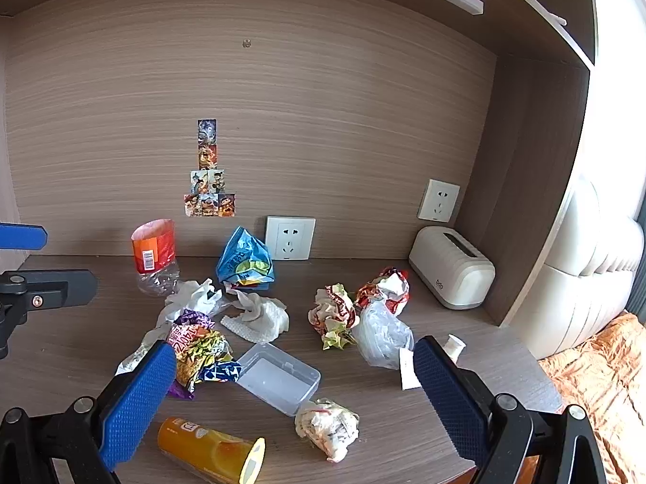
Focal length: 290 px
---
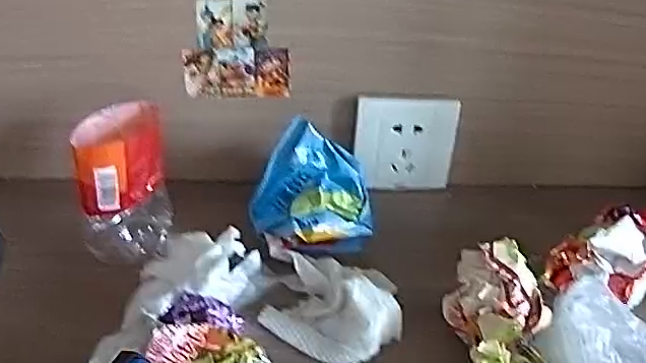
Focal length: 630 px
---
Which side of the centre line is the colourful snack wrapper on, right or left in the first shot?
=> left
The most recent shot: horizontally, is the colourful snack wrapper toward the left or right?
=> right
